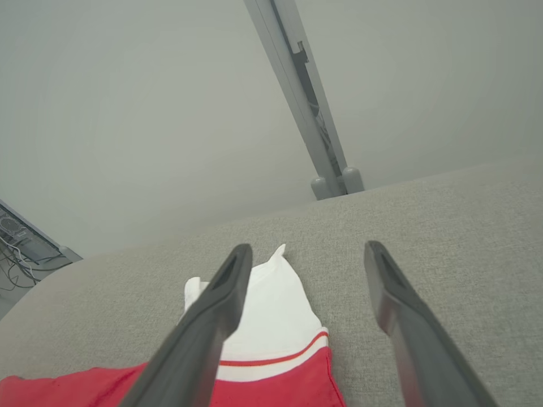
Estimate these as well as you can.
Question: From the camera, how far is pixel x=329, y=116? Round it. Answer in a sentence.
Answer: In this image, the depth of pixel x=329, y=116 is roughly 53 centimetres.

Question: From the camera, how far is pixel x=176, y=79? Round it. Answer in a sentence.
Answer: In this image, the depth of pixel x=176, y=79 is roughly 56 centimetres.

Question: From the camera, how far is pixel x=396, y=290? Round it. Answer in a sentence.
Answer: In this image, the depth of pixel x=396, y=290 is roughly 8 centimetres.

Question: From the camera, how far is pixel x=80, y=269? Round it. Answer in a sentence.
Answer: In this image, the depth of pixel x=80, y=269 is roughly 51 centimetres.

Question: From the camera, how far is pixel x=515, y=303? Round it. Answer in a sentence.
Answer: In this image, the depth of pixel x=515, y=303 is roughly 15 centimetres.

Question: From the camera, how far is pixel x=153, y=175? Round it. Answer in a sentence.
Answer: In this image, the depth of pixel x=153, y=175 is roughly 69 centimetres.

